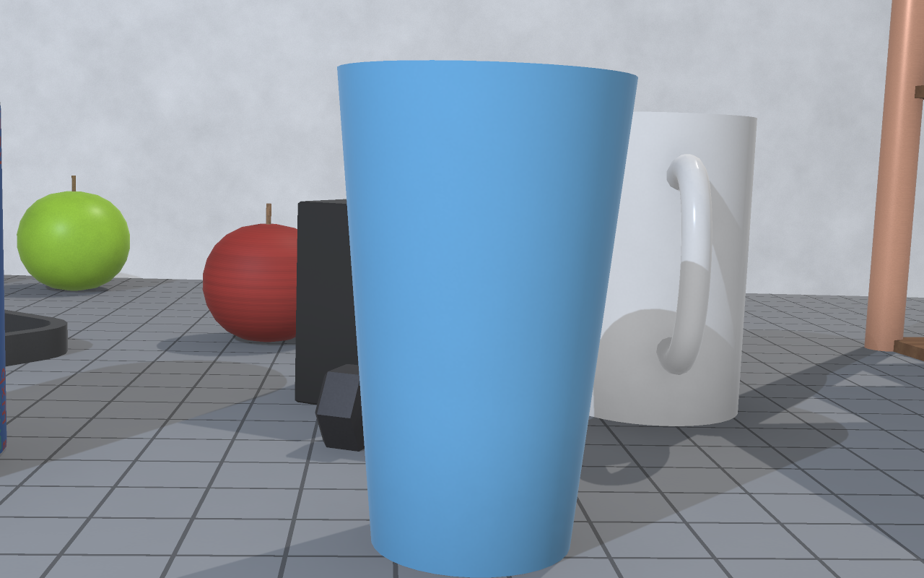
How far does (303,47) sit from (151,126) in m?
0.152

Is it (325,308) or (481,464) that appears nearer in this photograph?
(481,464)

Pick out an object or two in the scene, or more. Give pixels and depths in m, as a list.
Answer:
- mug (652, 272): 0.391 m

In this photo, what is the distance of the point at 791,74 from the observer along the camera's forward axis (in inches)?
39.37

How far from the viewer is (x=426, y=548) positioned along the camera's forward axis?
0.250m

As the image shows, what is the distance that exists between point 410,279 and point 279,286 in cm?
28.4

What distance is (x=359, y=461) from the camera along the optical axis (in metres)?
0.339

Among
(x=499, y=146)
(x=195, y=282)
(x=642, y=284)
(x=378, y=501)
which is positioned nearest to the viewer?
(x=499, y=146)

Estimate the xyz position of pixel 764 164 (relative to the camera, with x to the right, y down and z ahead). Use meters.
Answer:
(0.280, -0.115, 1.009)

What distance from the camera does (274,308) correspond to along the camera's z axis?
514 millimetres

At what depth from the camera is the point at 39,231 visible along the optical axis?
0.671m

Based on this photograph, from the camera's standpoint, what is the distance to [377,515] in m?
0.260

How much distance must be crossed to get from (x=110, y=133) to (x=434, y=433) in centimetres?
79.9

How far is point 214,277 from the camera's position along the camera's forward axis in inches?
20.40

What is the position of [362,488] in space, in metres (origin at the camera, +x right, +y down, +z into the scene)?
(-0.029, 0.057, 0.312)

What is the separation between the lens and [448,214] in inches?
9.13

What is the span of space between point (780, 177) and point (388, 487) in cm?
83.3
